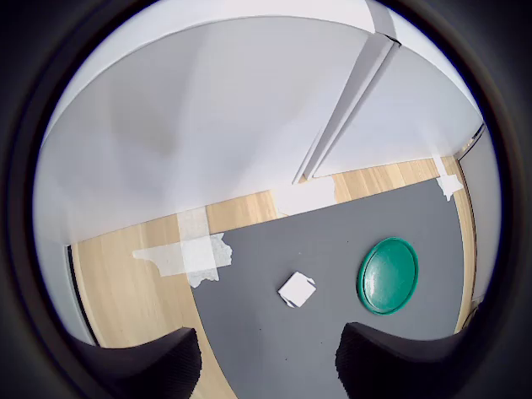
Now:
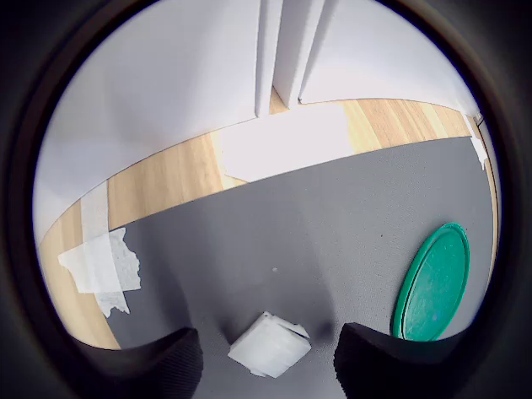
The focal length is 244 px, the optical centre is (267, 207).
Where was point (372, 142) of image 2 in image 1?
[346, 197]
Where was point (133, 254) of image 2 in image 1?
[228, 246]
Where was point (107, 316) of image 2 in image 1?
[195, 287]
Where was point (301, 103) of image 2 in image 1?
[313, 177]
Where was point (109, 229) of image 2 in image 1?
[209, 233]
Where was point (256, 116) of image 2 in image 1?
[292, 184]
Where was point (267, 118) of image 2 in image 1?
[296, 185]
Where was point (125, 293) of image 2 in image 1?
[218, 268]
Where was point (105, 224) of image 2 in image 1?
[206, 231]
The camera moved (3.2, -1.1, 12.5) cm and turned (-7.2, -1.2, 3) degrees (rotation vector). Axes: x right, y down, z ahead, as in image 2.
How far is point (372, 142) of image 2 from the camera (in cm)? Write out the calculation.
Match in image 1: (346, 197)
Lens distortion: too large to triangulate
Depth ≈ 10.5 cm
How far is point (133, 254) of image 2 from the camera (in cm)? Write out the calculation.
Match in image 1: (228, 246)
Lens distortion: too large to triangulate
Depth ≈ 9.0 cm
